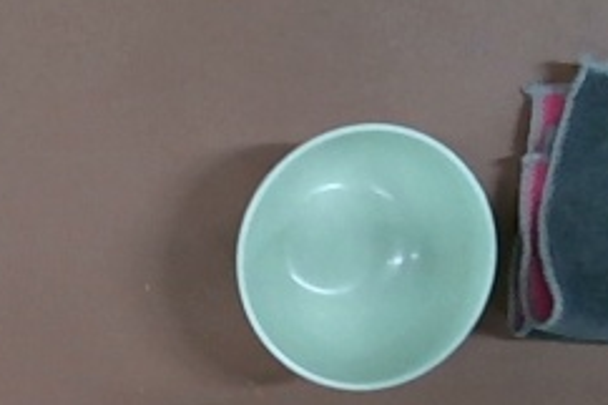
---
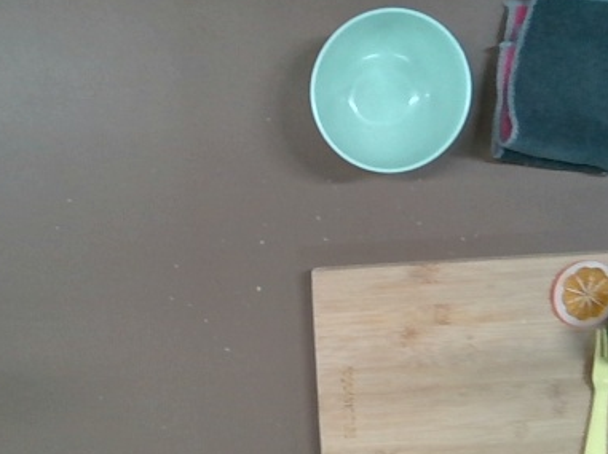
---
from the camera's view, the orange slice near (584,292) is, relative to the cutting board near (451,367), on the right.
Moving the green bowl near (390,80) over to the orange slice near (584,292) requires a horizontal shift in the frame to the right.
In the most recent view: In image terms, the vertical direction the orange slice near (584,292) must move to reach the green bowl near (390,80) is up.
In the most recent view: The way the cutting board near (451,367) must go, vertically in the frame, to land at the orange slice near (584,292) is up.
